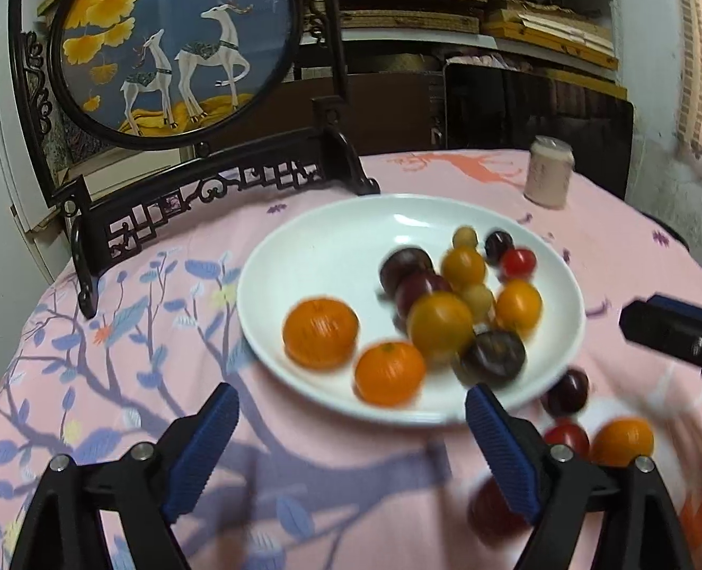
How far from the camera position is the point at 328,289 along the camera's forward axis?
263 mm

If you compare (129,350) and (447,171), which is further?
(447,171)

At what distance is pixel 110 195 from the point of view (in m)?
0.29

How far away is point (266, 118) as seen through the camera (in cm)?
97.0

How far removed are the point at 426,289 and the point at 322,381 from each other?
85 mm

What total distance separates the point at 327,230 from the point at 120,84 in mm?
286

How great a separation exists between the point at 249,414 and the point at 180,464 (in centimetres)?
11.6

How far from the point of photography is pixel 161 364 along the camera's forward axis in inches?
8.33

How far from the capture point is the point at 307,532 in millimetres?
123

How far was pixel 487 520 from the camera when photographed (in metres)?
0.11

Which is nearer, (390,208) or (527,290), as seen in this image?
(527,290)

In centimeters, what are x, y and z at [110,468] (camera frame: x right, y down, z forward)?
(-6.6, 4.9, 6.0)

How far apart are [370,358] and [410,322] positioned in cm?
3.0

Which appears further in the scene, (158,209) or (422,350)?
(158,209)

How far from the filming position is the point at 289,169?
41.1 cm

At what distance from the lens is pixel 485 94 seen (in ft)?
2.93

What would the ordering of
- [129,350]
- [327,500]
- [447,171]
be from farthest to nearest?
[447,171]
[129,350]
[327,500]

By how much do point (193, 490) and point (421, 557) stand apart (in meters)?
0.11

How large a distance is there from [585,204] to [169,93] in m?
0.57

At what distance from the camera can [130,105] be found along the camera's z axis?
0.25 metres

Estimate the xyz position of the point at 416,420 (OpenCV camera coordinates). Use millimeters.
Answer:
(29, 60, 133)

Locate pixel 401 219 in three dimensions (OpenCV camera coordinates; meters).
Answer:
(0.051, -0.067, 0.325)

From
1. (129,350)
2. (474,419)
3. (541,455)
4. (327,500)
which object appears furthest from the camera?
(129,350)
